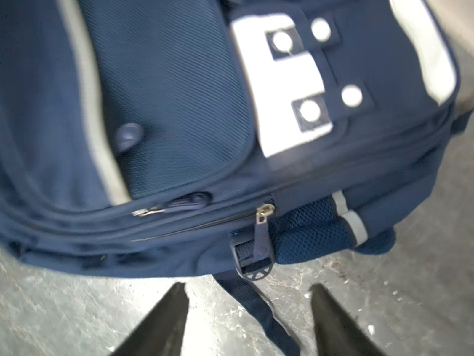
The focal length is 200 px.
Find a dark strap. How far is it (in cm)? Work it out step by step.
Location: (254, 304)
Edge pixels: (254, 317), (270, 302)
Apparent span = sqrt((270 - 254)^2 + (317 - 302)^2) = 22 px
Real span ≈ 2.4 cm
Distance = focal length * real span / apparent span = 200 * 2.4 / 22 = 21.8 cm
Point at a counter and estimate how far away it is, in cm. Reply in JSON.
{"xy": [438, 246], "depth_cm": 23.5}
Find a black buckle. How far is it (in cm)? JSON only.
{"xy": [255, 264], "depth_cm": 16.4}
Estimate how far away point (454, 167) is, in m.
0.25
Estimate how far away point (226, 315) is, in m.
0.23
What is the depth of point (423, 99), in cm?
16.1
